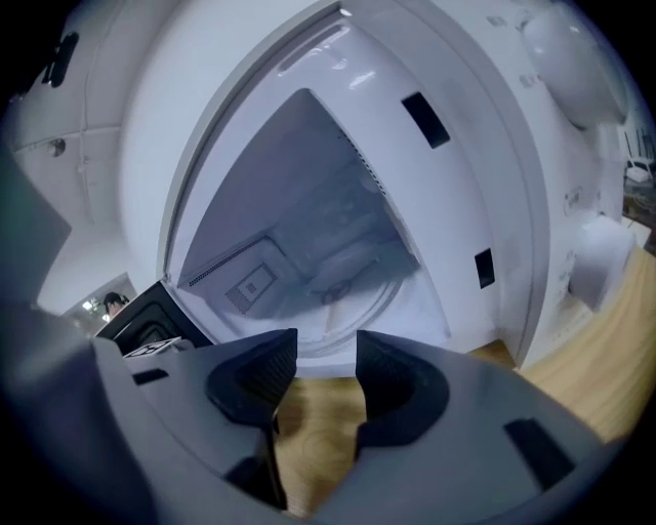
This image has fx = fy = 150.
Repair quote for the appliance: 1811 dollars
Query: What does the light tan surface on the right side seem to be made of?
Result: It seems to be made of wood or a wood-look material.
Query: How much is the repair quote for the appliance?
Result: The repair quote is 1811 dollars.
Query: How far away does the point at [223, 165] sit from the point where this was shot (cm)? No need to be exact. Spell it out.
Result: seven centimetres
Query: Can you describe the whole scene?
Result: A grey gripper with black jaws faces the open cavity of a white appliance that looks like a microwave. The appliance sits on a light wood-colored surface, with white walls around it. The wide-angle lens curves everything and leaves the corners of the picture dark.
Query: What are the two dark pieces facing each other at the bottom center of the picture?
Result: They are the black jaws of the gripper.
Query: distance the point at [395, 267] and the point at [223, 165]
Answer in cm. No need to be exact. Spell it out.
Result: twenty-two centimetres
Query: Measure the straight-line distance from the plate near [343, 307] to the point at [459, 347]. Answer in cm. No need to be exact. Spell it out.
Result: fifteen centimetres
